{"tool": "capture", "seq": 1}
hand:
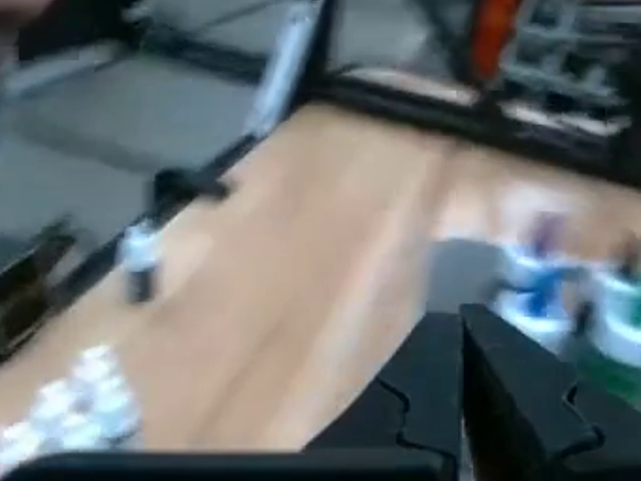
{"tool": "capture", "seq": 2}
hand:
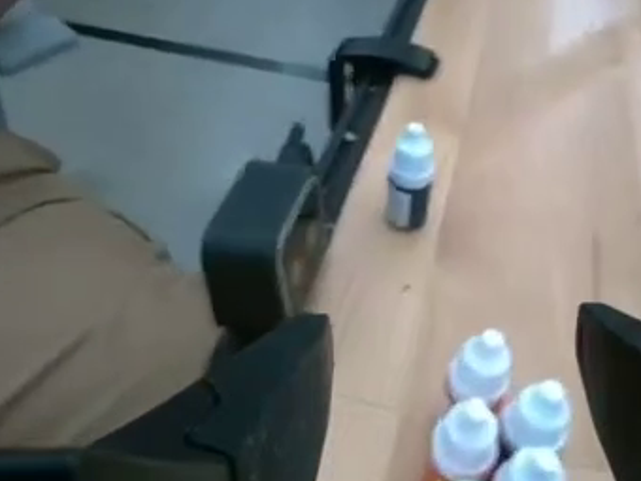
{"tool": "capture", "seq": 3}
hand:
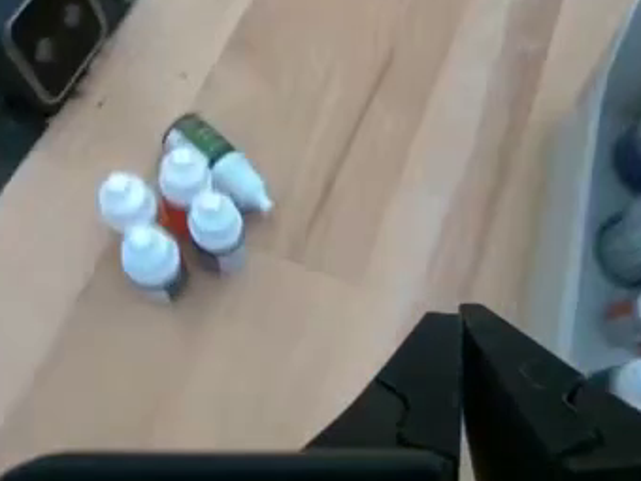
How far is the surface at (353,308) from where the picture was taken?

24.0 centimetres

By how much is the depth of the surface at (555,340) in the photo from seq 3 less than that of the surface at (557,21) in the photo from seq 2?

22.0 centimetres

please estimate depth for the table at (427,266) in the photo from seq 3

24.8 centimetres

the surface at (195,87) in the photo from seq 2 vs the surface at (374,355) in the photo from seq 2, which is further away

the surface at (195,87) in the photo from seq 2

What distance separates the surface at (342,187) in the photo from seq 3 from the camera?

25.7 centimetres

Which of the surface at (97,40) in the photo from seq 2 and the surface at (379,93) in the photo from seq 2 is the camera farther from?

the surface at (97,40) in the photo from seq 2

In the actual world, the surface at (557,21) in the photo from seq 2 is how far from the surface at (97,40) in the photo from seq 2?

176.7 centimetres

